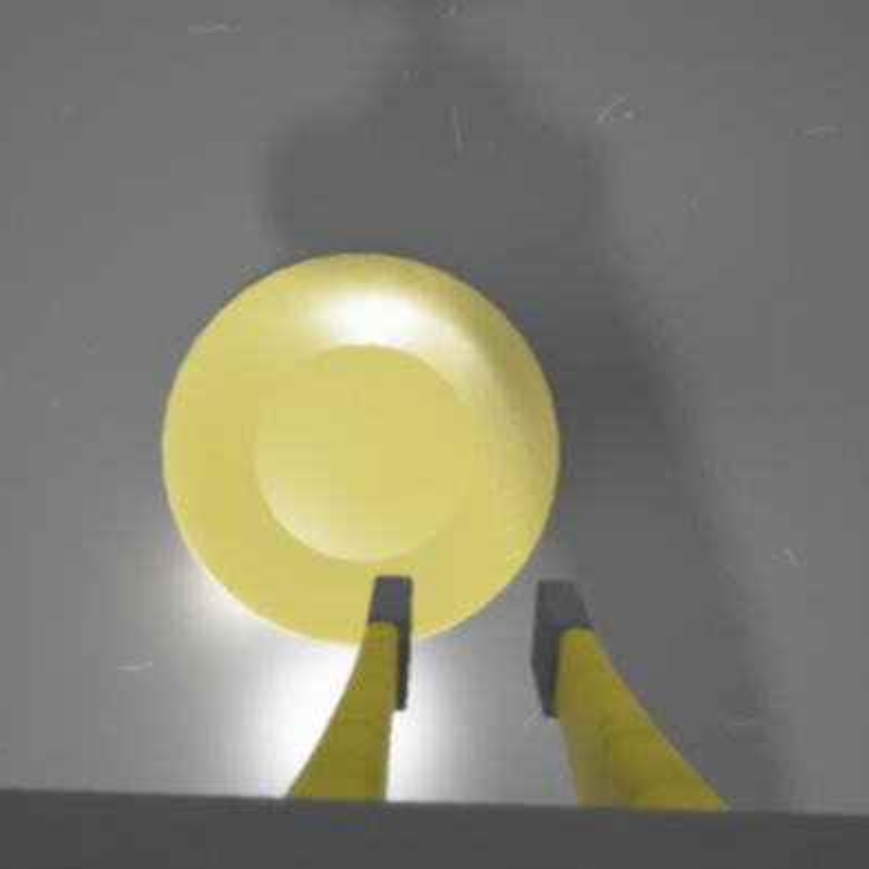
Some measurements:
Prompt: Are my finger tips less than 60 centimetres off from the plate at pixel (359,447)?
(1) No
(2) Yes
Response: (2)

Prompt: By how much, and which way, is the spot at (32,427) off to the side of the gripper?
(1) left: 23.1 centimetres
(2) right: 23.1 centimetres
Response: (1)

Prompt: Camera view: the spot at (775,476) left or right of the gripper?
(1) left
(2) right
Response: (2)

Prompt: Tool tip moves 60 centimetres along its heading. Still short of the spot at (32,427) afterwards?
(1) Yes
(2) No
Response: (2)

